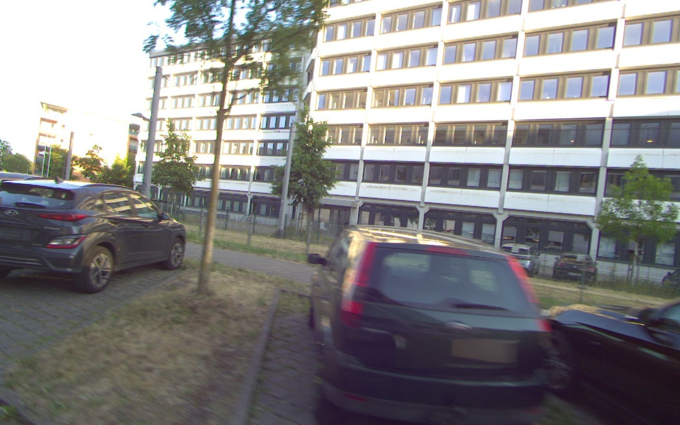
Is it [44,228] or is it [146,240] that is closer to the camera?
[44,228]

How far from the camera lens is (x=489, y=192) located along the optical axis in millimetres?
30417

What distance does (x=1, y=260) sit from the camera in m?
5.20

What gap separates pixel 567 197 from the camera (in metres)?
27.9

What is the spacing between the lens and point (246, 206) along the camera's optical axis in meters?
51.4

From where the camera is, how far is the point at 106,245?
6.16 metres

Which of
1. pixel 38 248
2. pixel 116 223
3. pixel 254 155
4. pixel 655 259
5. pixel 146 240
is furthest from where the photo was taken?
pixel 254 155

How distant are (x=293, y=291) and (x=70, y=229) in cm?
351

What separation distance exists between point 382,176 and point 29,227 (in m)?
35.2

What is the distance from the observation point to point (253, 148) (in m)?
50.7

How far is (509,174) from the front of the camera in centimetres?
2993

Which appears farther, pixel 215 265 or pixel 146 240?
pixel 215 265

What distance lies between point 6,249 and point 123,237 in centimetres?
152

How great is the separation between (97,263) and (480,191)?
28.8m

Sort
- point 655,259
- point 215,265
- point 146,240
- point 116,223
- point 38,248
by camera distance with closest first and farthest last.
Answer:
point 38,248 → point 116,223 → point 146,240 → point 215,265 → point 655,259

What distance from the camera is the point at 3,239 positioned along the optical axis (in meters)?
5.26

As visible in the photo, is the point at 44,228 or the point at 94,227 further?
the point at 94,227

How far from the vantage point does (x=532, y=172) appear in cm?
2929

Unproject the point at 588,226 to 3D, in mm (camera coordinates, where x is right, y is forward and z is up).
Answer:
(16692, 27326, -902)

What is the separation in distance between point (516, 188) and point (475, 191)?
2.82 m

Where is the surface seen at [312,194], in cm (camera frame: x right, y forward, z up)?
(-178, 2649, 111)

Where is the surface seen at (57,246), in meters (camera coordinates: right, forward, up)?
(-3.81, 5.36, -0.45)

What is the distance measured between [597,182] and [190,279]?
28.3 metres
